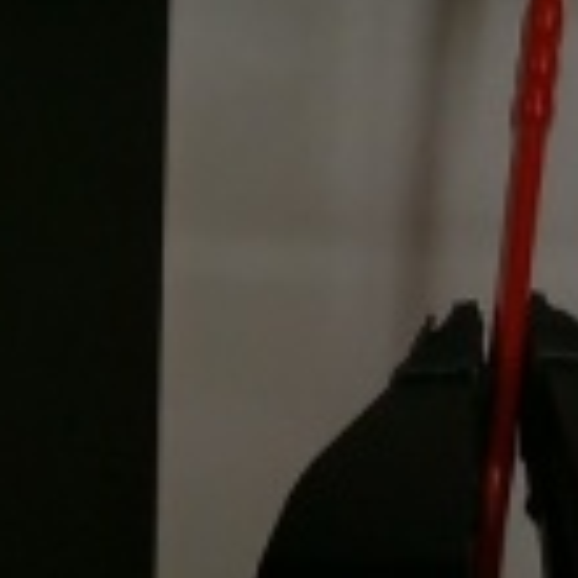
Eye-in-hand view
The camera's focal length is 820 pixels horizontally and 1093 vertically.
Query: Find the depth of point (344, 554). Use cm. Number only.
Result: 7.6
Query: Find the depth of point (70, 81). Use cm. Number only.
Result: 23.1
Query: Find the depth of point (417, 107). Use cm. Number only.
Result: 19.9
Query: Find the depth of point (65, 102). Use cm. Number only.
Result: 23.2
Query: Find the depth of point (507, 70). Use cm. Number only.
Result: 19.2
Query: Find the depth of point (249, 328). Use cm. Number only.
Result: 21.6
